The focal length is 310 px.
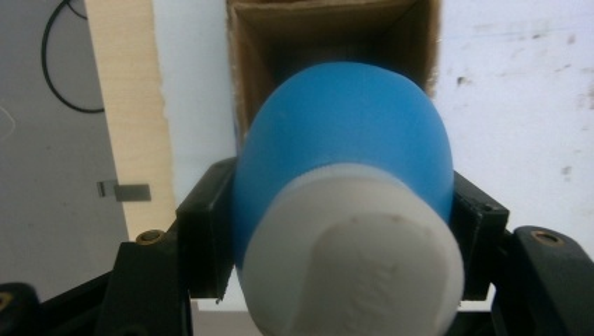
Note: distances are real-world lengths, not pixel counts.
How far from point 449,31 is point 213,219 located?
306 mm

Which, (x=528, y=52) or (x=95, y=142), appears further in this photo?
(x=95, y=142)

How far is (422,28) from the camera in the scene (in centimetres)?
14.9

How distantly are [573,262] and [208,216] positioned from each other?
79mm

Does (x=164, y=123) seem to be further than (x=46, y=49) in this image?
No

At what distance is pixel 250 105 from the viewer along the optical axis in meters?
0.169

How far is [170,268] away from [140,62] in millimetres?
337

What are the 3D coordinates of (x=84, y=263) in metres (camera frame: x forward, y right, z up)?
(1.178, -0.830, -0.374)

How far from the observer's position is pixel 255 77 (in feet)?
0.624

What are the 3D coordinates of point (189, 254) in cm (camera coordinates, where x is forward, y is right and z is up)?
(7.4, -2.6, -2.1)

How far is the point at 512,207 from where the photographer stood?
31.9 cm

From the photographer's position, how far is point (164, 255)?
6.5 centimetres

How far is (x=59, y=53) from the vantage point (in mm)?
985

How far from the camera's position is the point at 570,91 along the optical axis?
0.953ft

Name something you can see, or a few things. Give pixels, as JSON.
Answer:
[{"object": "white cap", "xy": [342, 174]}]

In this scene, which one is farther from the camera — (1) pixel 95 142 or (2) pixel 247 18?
(1) pixel 95 142

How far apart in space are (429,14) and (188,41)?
0.841ft

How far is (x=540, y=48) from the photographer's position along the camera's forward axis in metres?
0.285
